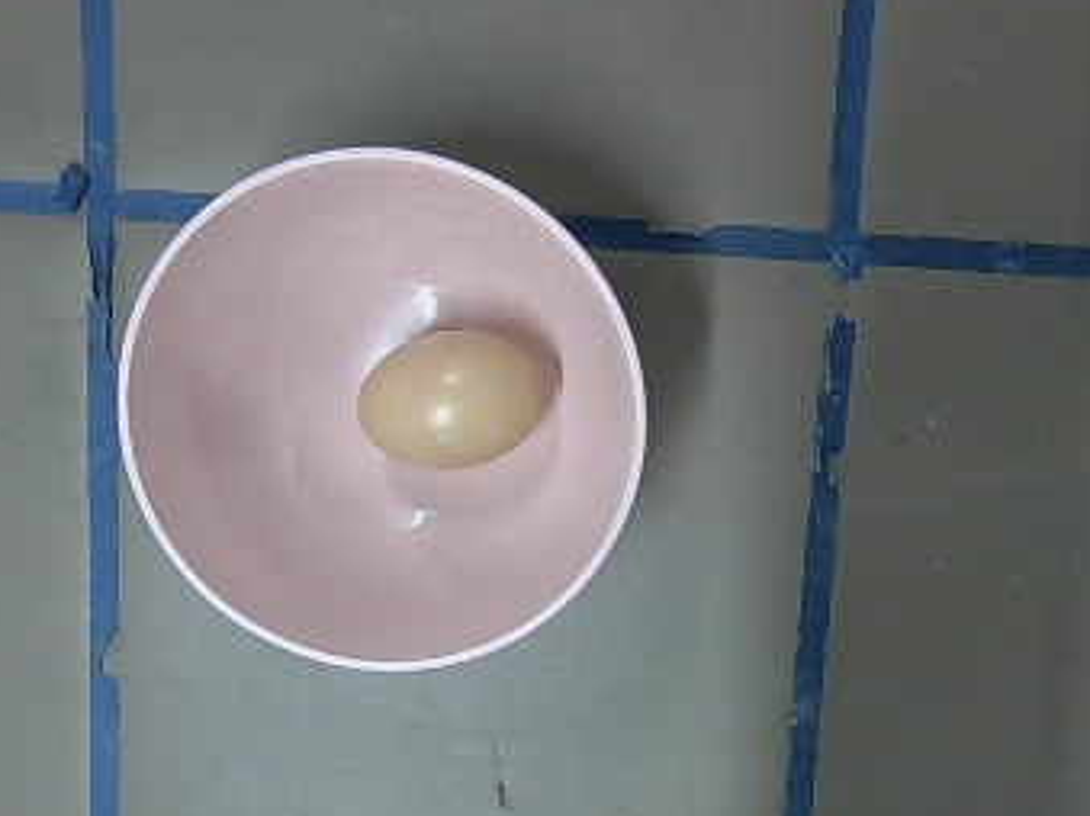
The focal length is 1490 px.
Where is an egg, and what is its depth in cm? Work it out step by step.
Location: (454, 399)
Edge pixels: (395, 457), (511, 342)
Size in pixels = √((511 − 395)² + (457 − 342)²) = 163 px
Actual size ≈ 5.1 cm
Depth = focal length × actual size ÷ size in pixels = 1490 × 5.1 ÷ 163 = 46.6 cm
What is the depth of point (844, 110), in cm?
46.9
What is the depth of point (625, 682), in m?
0.508
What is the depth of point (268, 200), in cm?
43.0
